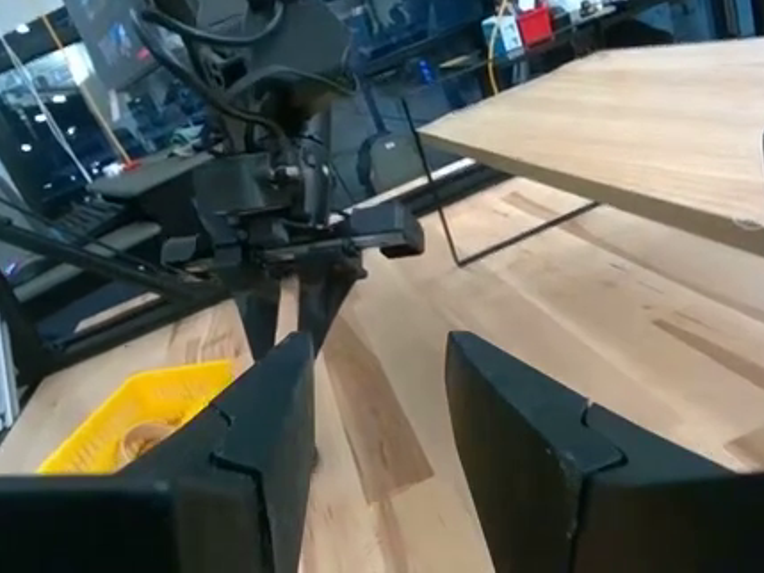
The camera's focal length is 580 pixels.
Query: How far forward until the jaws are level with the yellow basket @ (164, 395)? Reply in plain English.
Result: The remaining forward travel before the fingers are even with the yellow basket @ (164, 395) is 12.5 inches.
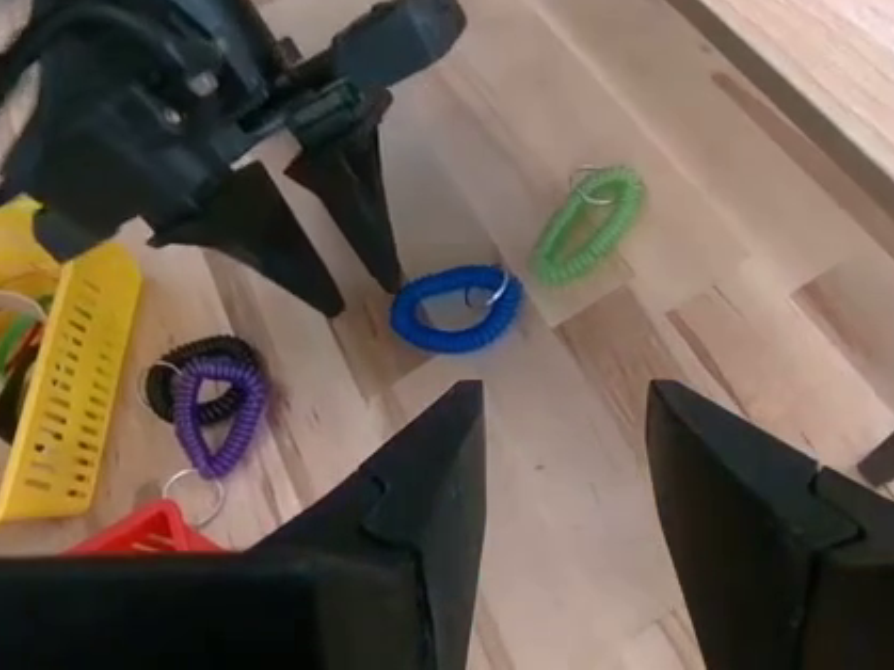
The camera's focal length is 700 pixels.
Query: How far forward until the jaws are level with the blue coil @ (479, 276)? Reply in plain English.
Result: The remaining forward travel before the fingers are even with the blue coil @ (479, 276) is 8.0 inches.
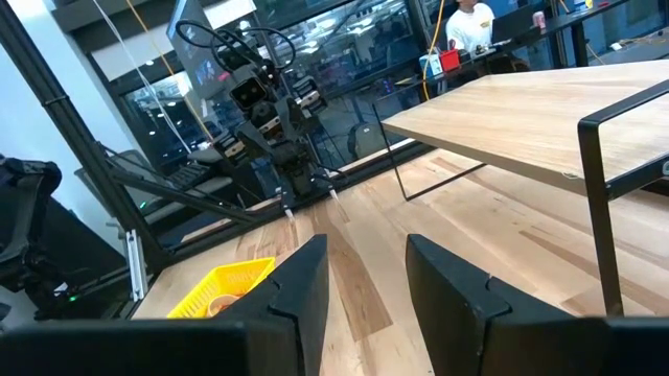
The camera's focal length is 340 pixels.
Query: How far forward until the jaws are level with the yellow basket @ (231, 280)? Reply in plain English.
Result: The remaining forward travel before the fingers are even with the yellow basket @ (231, 280) is 12.2 inches.
